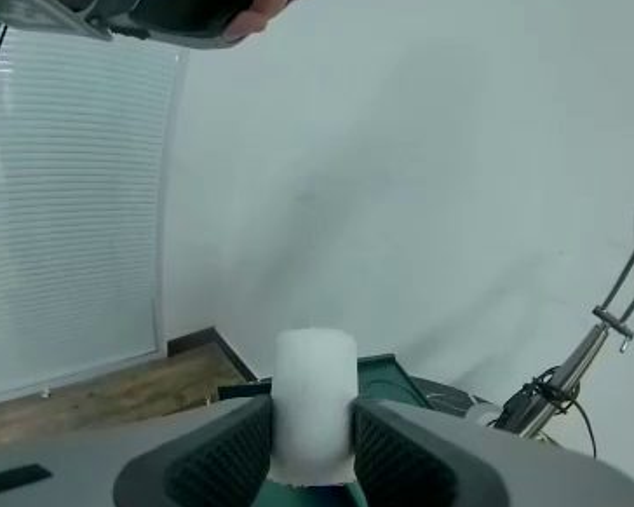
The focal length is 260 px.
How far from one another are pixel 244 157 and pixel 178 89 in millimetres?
330

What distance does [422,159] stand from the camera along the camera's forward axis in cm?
57.5

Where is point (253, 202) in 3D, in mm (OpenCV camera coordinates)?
(-235, -188, 949)

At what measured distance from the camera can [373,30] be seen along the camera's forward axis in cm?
59.9

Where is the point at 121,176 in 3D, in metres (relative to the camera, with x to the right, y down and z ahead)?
(-0.553, -0.220, 0.630)

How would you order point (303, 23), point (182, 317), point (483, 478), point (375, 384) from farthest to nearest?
1. point (182, 317)
2. point (303, 23)
3. point (375, 384)
4. point (483, 478)

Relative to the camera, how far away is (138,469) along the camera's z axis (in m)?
0.04

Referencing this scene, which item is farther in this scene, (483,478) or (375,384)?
(375,384)

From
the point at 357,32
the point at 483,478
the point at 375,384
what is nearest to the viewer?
the point at 483,478

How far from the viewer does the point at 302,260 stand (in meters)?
0.84

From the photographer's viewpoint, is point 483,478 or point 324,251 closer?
point 483,478

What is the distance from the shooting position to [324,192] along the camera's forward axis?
76.0cm

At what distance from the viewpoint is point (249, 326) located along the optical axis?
1030 millimetres

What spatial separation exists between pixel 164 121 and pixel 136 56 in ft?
0.66

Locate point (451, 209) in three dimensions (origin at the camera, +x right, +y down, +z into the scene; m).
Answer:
(0.300, -0.098, 0.544)

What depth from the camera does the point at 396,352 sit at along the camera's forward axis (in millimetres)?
663

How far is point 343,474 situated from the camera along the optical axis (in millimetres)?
92

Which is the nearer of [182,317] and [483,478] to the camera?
[483,478]

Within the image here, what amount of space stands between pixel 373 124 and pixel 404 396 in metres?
0.62

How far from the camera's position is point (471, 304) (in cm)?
53.2

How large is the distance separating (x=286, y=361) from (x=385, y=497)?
65 mm

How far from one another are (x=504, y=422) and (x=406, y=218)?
1.536 ft

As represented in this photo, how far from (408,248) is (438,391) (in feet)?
1.08
